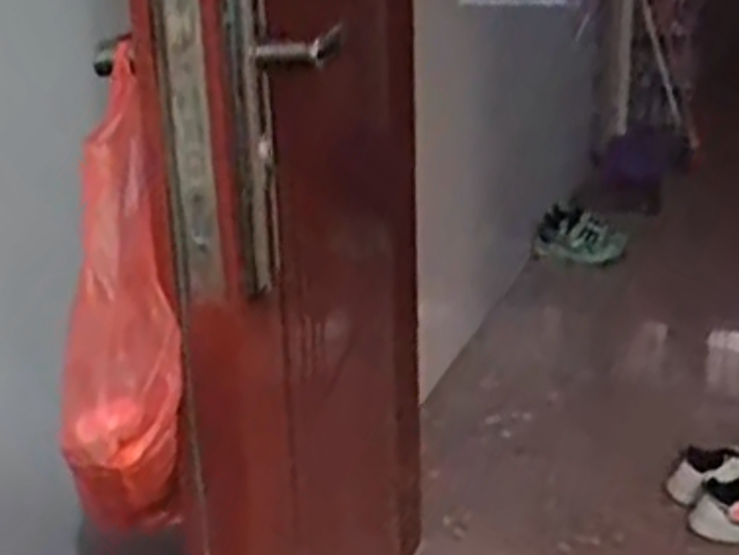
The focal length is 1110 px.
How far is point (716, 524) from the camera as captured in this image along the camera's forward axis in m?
1.854

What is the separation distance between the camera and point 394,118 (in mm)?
1409

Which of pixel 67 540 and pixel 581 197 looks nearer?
pixel 67 540

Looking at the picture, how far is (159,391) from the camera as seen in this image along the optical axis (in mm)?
708

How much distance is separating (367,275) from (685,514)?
0.842 meters

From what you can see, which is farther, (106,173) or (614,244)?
(614,244)

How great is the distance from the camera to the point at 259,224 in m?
0.770

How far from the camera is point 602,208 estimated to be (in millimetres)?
2726

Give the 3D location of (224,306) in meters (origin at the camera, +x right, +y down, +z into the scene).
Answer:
(-0.099, 0.020, 0.755)

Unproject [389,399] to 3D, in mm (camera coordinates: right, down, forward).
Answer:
(27, 168, 1545)

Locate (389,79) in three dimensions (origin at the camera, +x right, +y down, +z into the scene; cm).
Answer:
(2.4, -24.1, 135.7)

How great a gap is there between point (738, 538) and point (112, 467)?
4.625 feet

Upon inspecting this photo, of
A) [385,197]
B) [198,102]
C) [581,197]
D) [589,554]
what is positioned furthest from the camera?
[581,197]

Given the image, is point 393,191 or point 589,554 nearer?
point 393,191

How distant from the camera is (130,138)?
0.708 metres

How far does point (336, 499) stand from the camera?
1.566 m

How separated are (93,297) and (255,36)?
0.645 ft

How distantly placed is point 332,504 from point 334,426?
0.412 ft

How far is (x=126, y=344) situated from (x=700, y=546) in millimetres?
1395

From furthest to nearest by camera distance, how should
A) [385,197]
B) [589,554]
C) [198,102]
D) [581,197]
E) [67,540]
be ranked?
[581,197] > [589,554] > [385,197] > [67,540] > [198,102]

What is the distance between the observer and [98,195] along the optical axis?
0.716 meters

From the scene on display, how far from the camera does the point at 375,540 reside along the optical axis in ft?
5.257

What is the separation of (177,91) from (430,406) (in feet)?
4.993
